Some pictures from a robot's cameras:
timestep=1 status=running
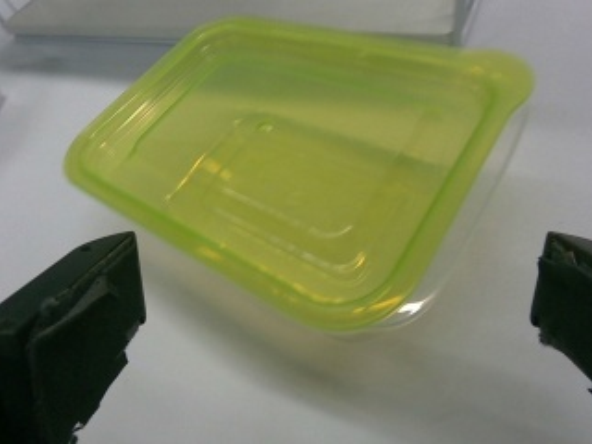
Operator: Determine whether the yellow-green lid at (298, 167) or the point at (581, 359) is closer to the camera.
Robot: The nearer one is the point at (581, 359).
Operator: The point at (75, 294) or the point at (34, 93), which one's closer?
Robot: I'd say the point at (75, 294).
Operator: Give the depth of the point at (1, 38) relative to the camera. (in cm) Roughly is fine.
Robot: Depth: 38 centimeters.
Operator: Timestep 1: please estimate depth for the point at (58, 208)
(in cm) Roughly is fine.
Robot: Around 23 centimeters.
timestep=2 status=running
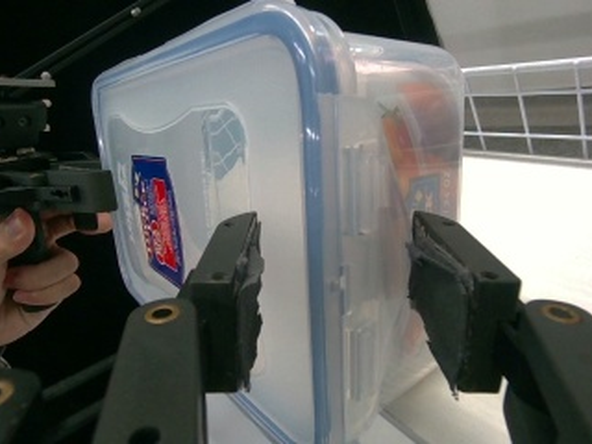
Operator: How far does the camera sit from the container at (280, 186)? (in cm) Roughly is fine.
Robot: Looks like 10 centimeters.
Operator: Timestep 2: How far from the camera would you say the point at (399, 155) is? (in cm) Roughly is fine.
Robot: Approximately 10 centimeters.
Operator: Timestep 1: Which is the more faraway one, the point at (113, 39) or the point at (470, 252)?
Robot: Looks like the point at (113, 39).
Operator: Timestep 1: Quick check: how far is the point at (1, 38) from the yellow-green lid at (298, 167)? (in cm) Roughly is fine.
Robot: ~36 centimeters
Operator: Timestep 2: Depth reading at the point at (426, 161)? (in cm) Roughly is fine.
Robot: That's 11 centimeters.
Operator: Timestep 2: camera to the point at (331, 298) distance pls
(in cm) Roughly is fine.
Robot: The depth is 9 centimeters.
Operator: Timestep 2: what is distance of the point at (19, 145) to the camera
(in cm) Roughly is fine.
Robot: The depth is 28 centimeters.
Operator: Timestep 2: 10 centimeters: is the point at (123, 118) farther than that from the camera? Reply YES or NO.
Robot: YES
